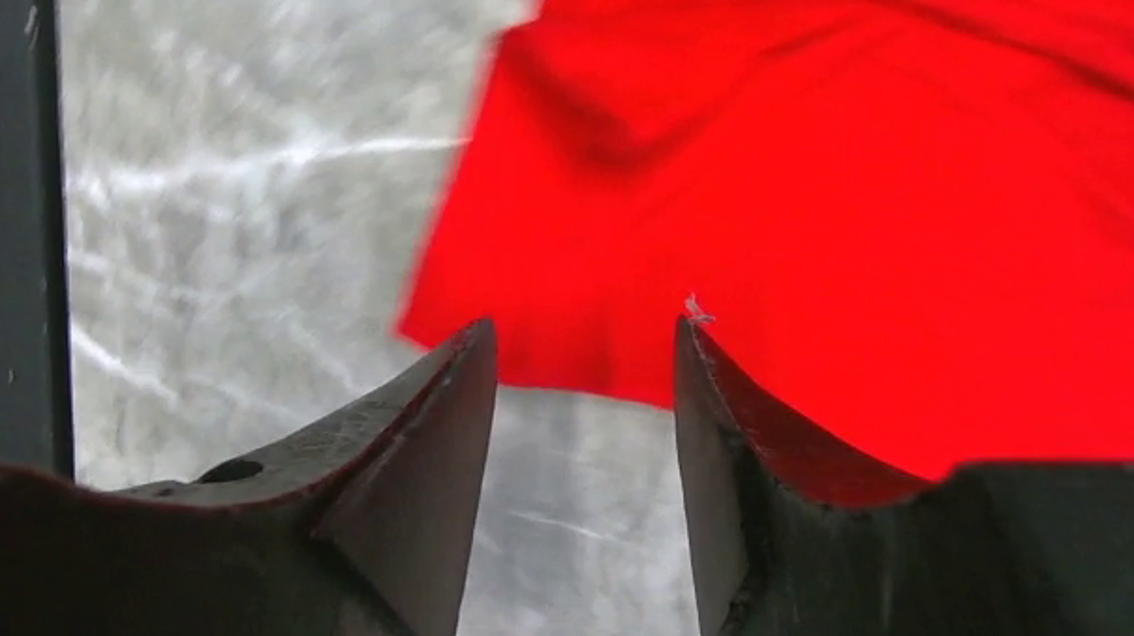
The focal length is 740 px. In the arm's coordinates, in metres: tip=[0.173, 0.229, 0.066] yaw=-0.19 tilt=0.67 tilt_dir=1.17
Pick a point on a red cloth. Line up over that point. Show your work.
Red cloth: at (849, 74)
Going straight down, the gripper lands at: (557, 269)
Gap right in the image ≈ 0.081 m
Gap up in the image ≈ 0.053 m
Image right, in the arm's axes = (cos(yaw), sin(yaw)) = (cos(-0.19), sin(-0.19)) = (0.982, -0.189)
Image up, in the arm's axes = (-sin(yaw), cos(yaw)) = (0.189, 0.982)
Move = gap right × image right + gap up × image up = 0.081 × (0.982, -0.189) + 0.053 × (0.189, 0.982) = (0.090, 0.037) m
Goal = tip + move = (0.173, 0.229) + (0.090, 0.037) = (0.263, 0.266) m
Distance to move = √(0.090² + 0.037²) = 0.097 m
Lined up before the move (within 0.02 m)? 0.097 ≥ 0.02, so no
